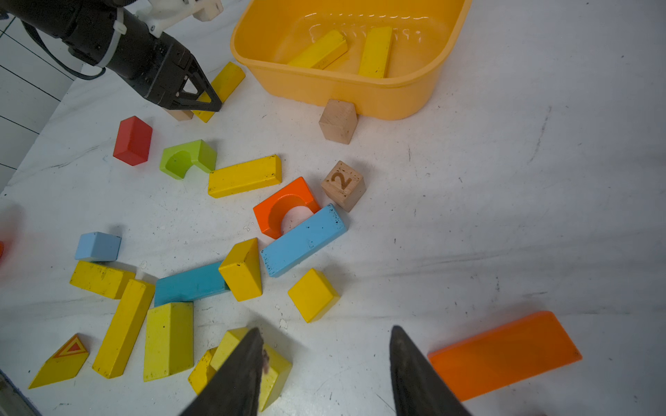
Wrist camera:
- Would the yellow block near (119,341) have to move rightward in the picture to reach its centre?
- Yes
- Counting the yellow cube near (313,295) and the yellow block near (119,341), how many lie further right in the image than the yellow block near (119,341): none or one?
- One
